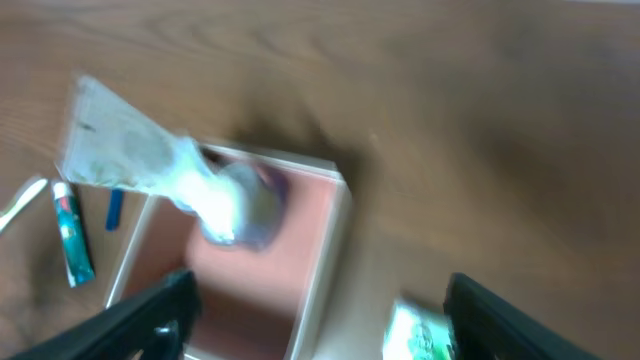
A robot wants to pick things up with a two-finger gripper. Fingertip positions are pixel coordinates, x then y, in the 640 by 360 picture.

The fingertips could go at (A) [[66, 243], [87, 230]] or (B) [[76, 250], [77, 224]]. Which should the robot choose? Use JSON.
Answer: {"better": "A", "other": "too_narrow"}

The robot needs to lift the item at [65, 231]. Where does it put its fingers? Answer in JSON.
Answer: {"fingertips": [[56, 231], [91, 213]]}

